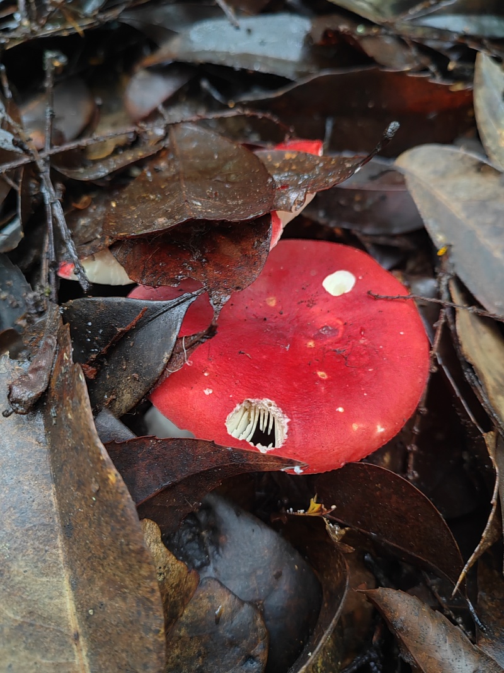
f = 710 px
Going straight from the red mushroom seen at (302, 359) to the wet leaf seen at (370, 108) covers 10.7 centimeters.
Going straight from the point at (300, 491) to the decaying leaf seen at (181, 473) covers 4.5 centimeters.
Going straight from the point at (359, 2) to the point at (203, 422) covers 17.1 centimeters.
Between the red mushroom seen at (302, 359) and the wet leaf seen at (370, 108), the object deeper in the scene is the wet leaf.
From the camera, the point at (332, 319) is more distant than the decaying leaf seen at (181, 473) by 3.6 centimeters.
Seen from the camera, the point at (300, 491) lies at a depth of 20.1 centimeters.
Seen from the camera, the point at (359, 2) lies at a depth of 25.9 centimeters.
